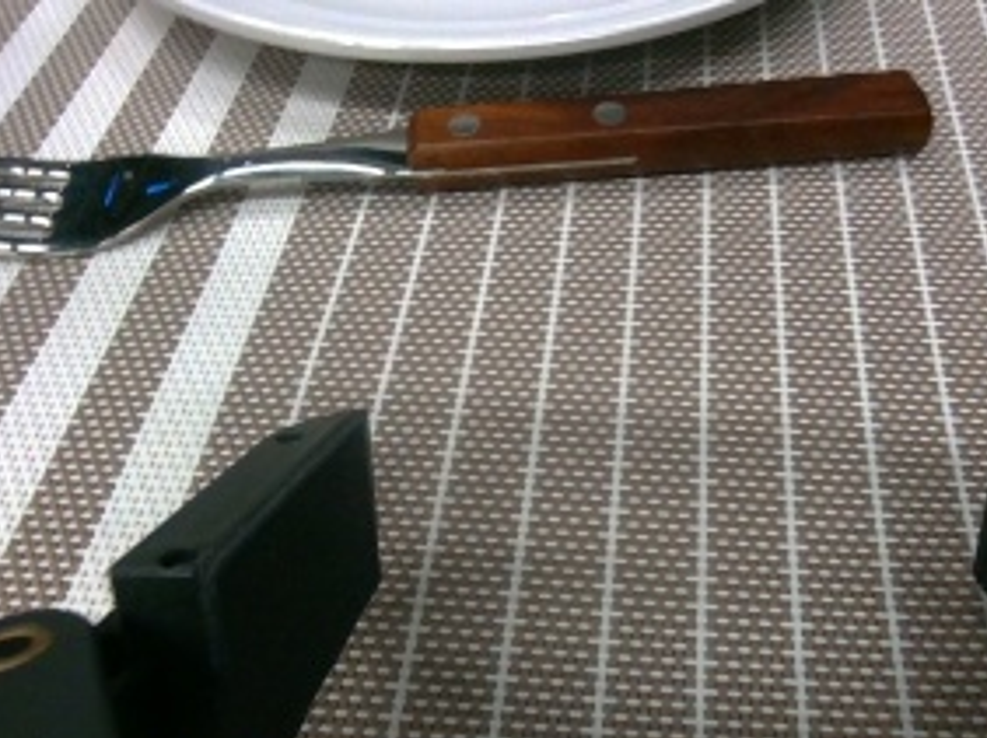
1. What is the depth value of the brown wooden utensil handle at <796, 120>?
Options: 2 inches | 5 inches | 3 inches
5 inches
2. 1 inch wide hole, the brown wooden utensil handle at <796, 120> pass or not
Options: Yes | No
Yes
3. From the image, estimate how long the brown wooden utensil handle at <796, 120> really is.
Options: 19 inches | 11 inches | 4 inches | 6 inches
4 inches
